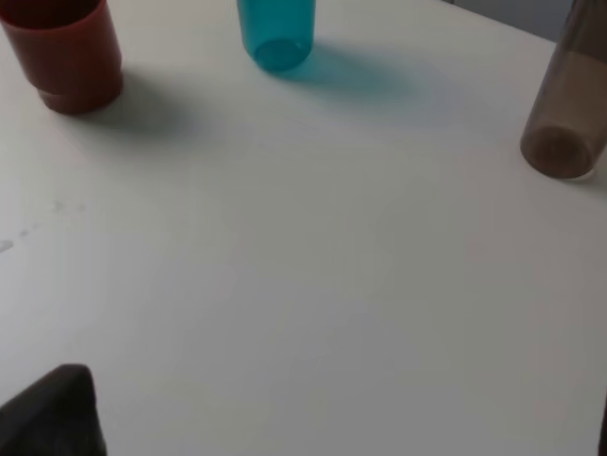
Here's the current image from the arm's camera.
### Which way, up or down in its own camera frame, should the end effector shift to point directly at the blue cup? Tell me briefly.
Move up in the image.

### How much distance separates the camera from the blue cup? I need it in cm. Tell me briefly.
Roughly 52.1 cm.

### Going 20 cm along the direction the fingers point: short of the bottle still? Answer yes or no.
yes

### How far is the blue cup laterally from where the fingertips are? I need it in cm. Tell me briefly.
That's 3.2 cm left.

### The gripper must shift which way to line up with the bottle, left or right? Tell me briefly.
Going by the photo, right.

